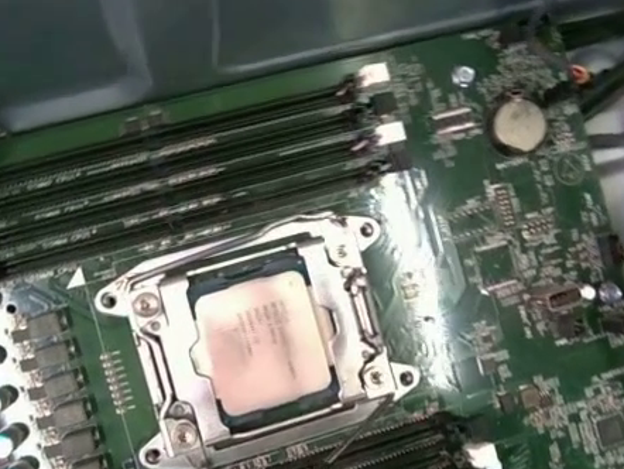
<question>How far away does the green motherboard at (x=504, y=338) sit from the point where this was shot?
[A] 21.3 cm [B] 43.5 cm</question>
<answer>[A] 21.3 cm</answer>
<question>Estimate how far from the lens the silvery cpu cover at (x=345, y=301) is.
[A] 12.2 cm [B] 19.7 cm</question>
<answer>[B] 19.7 cm</answer>
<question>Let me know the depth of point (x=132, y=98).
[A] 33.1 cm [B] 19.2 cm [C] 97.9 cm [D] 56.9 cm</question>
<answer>[B] 19.2 cm</answer>
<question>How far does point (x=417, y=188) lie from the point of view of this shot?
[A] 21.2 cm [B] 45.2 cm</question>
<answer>[A] 21.2 cm</answer>
